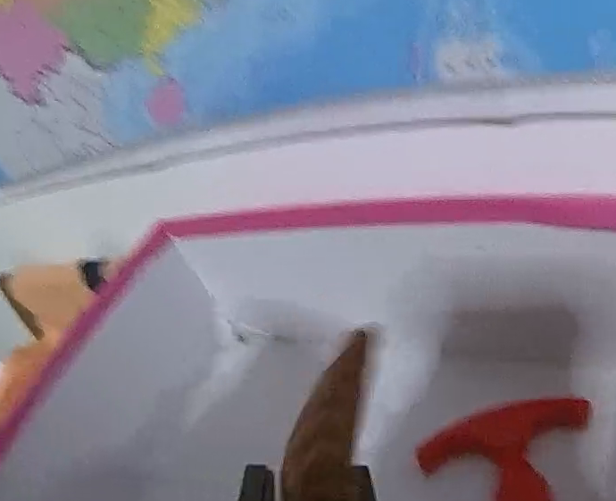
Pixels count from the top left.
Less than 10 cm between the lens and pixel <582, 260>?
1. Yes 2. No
2
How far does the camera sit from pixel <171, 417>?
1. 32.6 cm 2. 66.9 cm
1
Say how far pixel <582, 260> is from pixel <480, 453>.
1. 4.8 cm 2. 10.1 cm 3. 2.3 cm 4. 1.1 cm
2
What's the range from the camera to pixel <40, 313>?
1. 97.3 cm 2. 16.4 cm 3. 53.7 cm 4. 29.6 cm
3
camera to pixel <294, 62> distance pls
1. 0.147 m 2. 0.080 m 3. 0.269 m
3
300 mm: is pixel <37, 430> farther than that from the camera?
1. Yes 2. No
2
